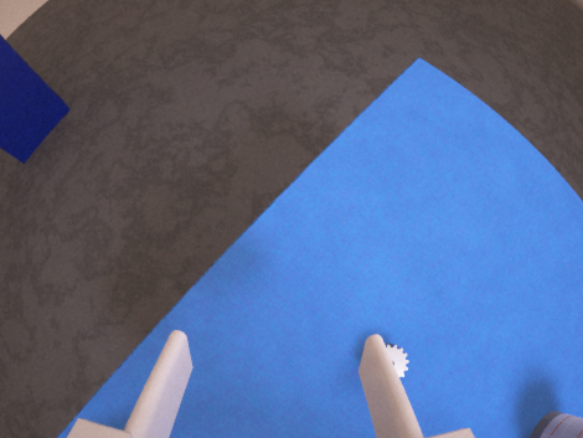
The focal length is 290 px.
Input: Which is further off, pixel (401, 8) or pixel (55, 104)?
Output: I'd go with pixel (401, 8).
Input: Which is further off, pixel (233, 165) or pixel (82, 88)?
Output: I'd go with pixel (82, 88).
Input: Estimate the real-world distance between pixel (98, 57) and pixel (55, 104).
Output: Estimated: 1.5 feet.
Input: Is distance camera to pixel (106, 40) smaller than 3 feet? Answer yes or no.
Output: no
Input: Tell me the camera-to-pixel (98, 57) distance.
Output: I'd estimate 4.3 feet.
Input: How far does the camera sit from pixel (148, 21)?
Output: About 4.5 feet.
